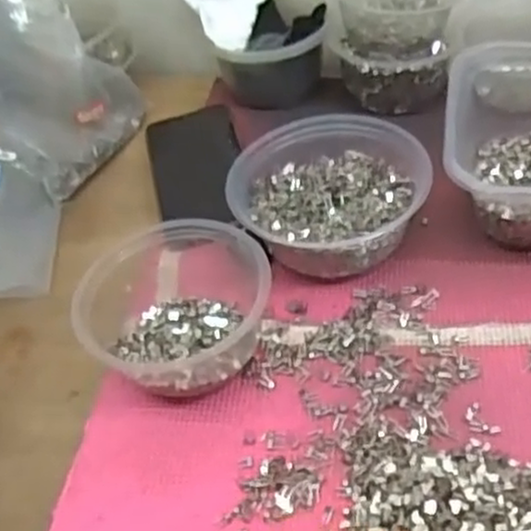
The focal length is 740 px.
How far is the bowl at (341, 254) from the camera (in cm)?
51.9
